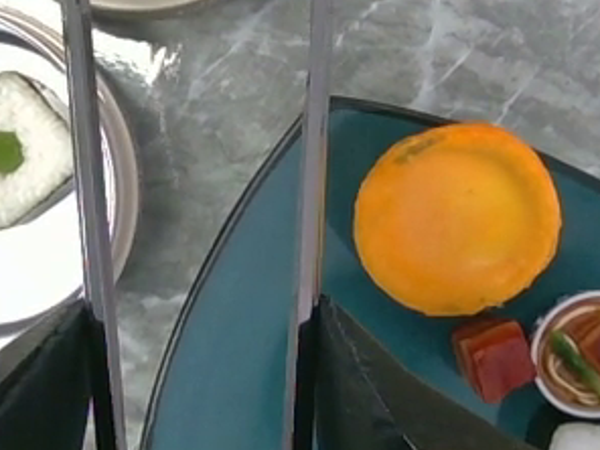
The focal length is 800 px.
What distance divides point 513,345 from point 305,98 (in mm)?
108

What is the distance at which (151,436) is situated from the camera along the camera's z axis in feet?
0.880

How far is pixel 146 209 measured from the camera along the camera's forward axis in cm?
28.1

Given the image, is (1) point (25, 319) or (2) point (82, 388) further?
(1) point (25, 319)

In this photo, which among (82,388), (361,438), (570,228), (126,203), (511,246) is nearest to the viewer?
(361,438)

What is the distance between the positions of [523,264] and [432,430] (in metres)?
0.179

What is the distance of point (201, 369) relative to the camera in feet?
0.885

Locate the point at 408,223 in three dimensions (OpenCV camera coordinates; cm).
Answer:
(3.3, 0.0, 25.3)

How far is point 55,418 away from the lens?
4.54 inches

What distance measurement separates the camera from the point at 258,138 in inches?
11.12

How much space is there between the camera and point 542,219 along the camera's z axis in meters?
0.254

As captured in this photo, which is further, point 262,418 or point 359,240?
point 262,418

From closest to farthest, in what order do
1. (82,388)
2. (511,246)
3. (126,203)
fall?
(82,388) < (126,203) < (511,246)

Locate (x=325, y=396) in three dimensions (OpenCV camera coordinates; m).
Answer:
(0.004, 0.027, 0.126)

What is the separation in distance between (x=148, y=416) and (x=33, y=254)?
69mm

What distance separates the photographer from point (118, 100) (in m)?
0.276

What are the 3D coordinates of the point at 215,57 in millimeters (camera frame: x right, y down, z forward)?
(-30, -59, 278)

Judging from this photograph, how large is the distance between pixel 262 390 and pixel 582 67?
160 millimetres

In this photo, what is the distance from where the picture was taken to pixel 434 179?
0.249 meters

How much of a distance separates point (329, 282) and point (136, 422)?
89 mm

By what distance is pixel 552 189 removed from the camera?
250 mm

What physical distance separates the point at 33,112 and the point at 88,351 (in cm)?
12.8

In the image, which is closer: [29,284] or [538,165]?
[538,165]
